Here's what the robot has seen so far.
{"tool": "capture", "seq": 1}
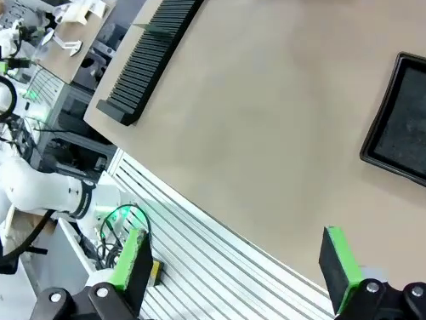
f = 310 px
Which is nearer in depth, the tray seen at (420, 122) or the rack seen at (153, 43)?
The tray
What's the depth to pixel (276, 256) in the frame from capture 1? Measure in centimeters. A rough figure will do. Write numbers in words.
Forty-eight centimetres
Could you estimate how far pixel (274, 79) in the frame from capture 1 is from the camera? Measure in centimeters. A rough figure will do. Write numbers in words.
Fifty-seven centimetres
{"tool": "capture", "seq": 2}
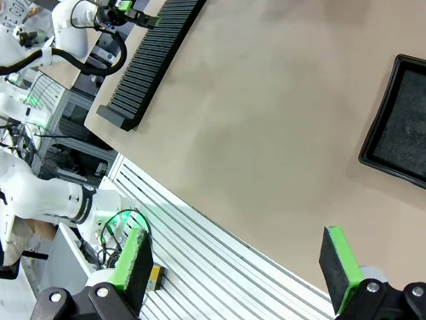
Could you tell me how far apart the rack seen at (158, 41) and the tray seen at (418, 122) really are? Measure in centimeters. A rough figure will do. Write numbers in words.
Seventy-two centimetres
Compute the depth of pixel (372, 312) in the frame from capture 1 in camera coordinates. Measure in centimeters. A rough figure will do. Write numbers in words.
Eight centimetres
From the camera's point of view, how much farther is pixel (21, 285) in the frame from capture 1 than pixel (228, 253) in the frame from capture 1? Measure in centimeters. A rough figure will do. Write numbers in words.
Two hundred seventeen centimetres
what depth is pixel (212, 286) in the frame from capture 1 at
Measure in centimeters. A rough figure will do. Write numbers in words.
Seventy-one centimetres
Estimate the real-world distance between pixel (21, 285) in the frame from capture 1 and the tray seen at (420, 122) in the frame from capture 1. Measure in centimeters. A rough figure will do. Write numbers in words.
Three hundred eighty-seven centimetres
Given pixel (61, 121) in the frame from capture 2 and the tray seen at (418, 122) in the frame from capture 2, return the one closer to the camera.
The tray seen at (418, 122) in the frame from capture 2
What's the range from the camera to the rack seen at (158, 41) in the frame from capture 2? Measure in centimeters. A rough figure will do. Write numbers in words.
Eighty-five centimetres
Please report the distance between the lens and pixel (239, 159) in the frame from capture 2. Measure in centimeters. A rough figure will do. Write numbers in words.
Fifty-eight centimetres
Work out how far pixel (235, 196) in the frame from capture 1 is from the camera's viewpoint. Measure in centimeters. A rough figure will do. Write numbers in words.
Fifty-six centimetres
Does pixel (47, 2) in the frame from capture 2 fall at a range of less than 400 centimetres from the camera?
Yes
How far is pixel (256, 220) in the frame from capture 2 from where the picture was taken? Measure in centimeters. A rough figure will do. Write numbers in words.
Fifty-two centimetres
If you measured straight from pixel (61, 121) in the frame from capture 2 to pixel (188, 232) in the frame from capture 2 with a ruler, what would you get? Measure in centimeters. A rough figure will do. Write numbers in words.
Two hundred one centimetres
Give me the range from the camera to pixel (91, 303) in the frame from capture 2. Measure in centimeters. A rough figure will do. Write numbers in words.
Nine centimetres
